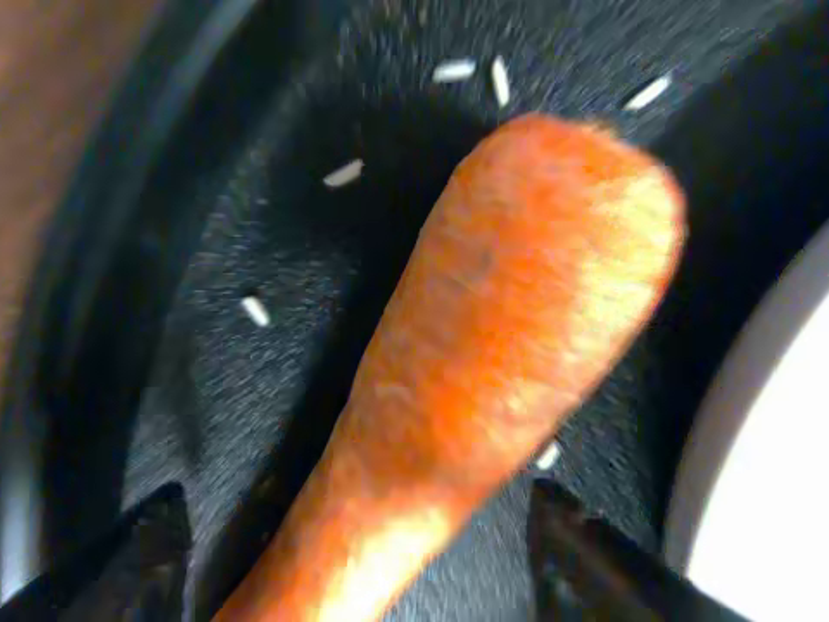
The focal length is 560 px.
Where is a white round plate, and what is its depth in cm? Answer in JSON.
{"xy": [828, 451], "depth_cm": 10.4}
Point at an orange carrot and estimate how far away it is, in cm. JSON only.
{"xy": [499, 329], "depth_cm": 7.2}
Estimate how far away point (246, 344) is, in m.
0.100
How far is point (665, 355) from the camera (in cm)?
10.3
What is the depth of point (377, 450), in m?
0.082
